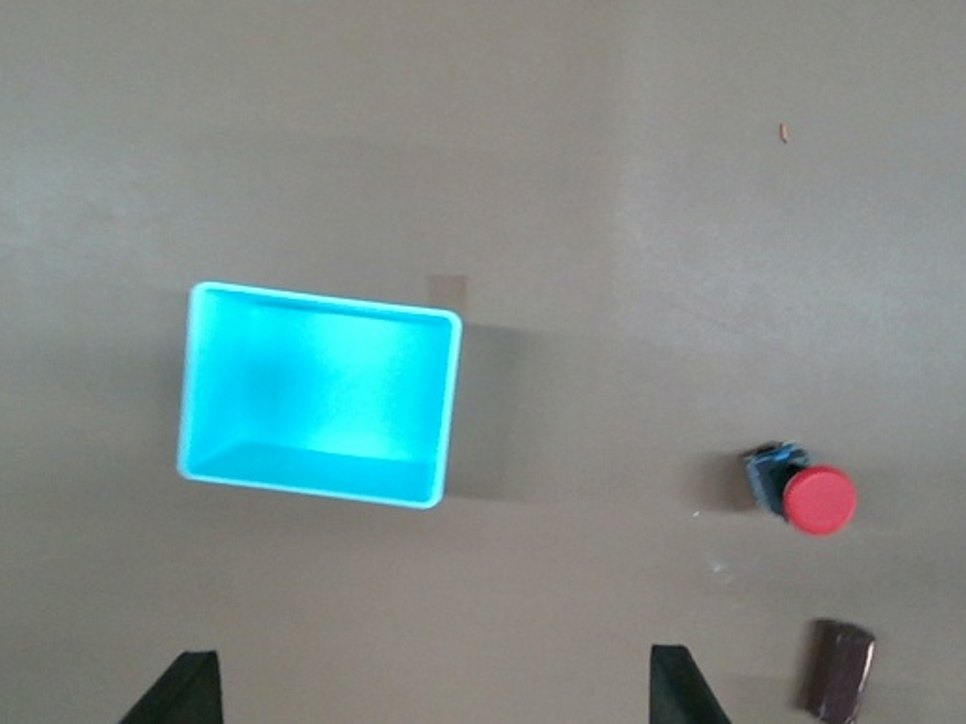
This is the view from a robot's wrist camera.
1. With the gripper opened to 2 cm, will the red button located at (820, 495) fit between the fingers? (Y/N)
N
